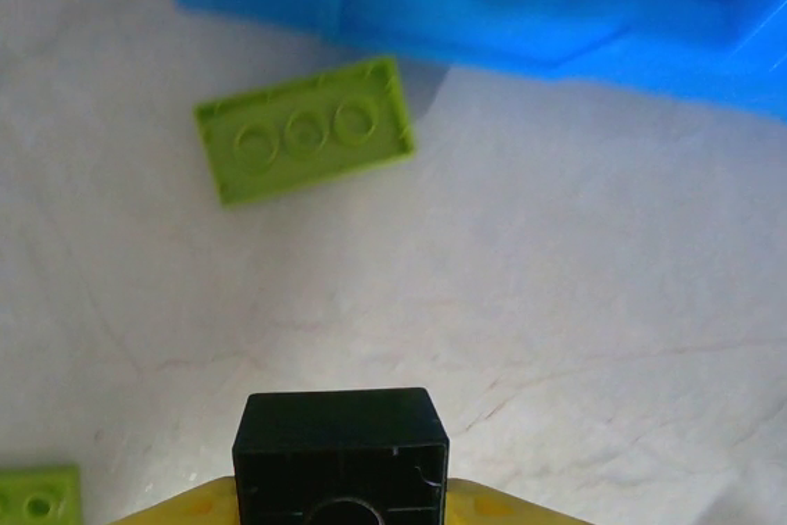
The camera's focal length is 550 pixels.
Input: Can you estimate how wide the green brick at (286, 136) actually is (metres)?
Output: 0.031 m
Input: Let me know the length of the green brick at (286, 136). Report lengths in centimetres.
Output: 6.3 cm
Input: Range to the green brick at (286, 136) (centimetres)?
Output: 16.8 cm
